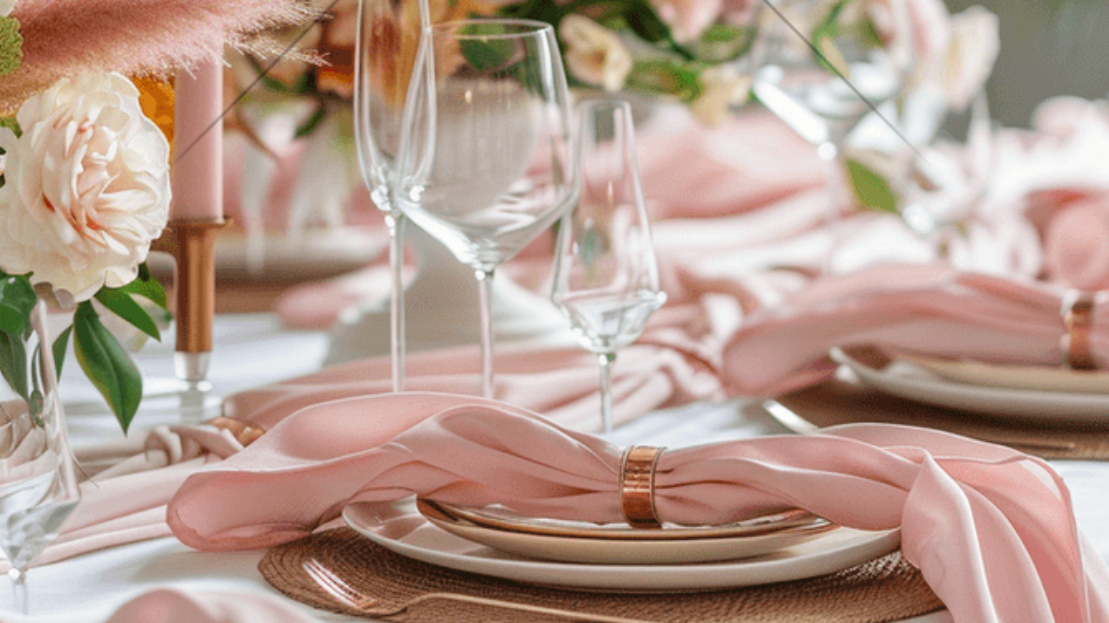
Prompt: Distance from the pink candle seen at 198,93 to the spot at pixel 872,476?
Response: 48.0 cm or so.

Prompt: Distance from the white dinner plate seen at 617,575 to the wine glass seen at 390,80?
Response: 32.7 cm or so.

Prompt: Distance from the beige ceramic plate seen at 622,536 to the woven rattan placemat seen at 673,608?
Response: 4.8 cm or so.

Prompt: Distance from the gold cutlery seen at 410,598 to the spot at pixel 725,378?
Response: 45.8 cm or so.

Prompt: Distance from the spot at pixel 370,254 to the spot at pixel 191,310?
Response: 51.3 cm or so.

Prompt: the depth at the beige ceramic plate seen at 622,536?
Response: The beige ceramic plate seen at 622,536 sits about 141.1 cm away.

